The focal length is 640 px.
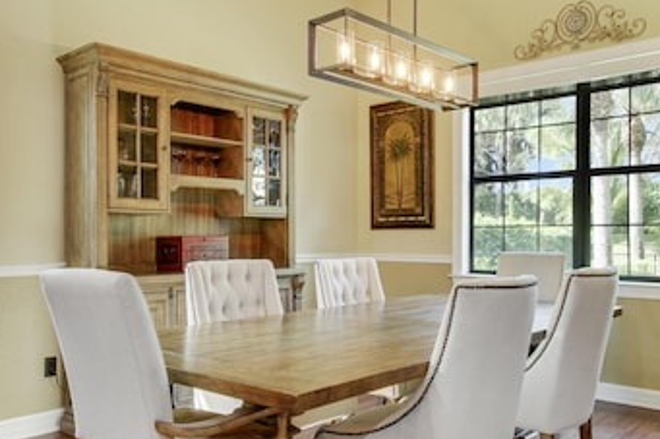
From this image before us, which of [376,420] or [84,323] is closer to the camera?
[84,323]

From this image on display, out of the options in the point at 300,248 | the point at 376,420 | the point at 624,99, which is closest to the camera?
the point at 376,420

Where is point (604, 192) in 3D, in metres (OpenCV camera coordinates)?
(1.94, -0.19, 4.62)

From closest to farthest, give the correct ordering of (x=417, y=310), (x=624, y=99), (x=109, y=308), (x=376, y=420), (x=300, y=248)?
(x=109, y=308) → (x=376, y=420) → (x=417, y=310) → (x=624, y=99) → (x=300, y=248)

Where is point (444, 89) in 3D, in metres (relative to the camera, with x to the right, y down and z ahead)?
(0.60, -0.69, 3.47)

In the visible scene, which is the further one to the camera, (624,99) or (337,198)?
(337,198)

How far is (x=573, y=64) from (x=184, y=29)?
9.07 ft

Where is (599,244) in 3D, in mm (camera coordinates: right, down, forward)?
(1907, 183, 4633)

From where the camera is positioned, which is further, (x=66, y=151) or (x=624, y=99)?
(x=624, y=99)

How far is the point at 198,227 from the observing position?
4584mm

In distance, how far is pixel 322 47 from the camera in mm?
5678

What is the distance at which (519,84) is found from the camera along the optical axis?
4.91 meters

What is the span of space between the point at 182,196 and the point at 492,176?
8.00ft

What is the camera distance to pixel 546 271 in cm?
416

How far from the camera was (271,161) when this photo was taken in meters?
4.75

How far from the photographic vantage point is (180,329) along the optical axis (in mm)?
2652

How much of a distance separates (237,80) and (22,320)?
2029mm

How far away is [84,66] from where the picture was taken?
3.66 meters

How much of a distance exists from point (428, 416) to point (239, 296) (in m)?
1.58

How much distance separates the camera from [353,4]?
19.8 ft

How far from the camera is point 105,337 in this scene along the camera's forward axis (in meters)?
1.69

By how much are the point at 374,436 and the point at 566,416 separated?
1046mm

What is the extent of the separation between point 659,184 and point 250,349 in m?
3.35
